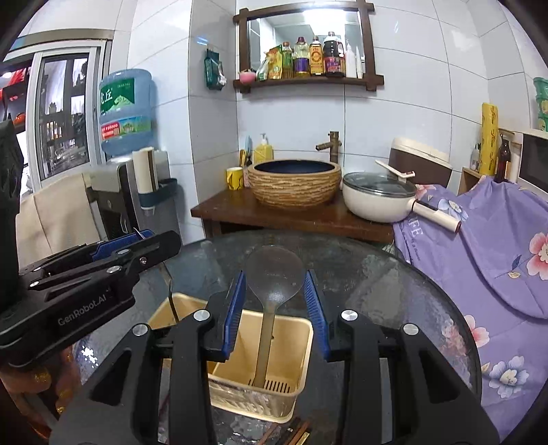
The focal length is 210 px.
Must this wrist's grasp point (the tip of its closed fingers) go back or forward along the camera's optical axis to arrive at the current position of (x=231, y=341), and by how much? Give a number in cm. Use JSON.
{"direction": "back", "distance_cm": 5.7}

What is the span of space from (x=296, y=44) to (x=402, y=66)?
54.3 cm

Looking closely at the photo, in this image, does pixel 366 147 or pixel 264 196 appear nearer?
pixel 264 196

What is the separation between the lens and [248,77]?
88.6 centimetres

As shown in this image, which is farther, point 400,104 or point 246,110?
point 246,110

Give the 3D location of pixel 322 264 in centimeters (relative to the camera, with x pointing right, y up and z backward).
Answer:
(11.6, -10.5, -49.1)

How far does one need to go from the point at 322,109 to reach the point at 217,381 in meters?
1.100

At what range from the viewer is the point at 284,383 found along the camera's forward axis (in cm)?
20.5

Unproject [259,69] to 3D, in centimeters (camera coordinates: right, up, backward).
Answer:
(-7.3, 76.4, -86.1)

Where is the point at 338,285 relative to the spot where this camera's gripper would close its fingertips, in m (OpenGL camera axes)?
(0.135, -0.100, -0.288)

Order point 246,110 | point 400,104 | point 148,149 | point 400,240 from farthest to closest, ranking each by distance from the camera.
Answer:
point 246,110 → point 400,104 → point 148,149 → point 400,240

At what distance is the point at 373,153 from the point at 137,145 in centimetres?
111.5

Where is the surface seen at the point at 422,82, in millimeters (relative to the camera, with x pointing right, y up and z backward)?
(740, 691, -681)

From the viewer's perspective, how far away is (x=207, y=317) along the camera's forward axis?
74mm

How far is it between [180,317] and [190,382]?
6.79 inches

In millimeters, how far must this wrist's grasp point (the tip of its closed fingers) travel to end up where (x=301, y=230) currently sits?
527

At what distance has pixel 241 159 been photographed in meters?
1.126

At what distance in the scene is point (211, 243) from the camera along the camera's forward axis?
590 millimetres

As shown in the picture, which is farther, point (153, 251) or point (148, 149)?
point (148, 149)

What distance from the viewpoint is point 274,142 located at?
1.088 metres

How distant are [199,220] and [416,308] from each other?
913 millimetres

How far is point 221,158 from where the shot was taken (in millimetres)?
1019

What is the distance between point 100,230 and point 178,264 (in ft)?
2.445

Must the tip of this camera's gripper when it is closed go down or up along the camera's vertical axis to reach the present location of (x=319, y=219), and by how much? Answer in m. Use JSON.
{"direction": "up", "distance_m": 0.040}

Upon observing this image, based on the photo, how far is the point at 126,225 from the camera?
0.750m

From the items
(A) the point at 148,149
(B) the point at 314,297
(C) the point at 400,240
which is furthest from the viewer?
(A) the point at 148,149

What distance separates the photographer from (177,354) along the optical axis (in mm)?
53
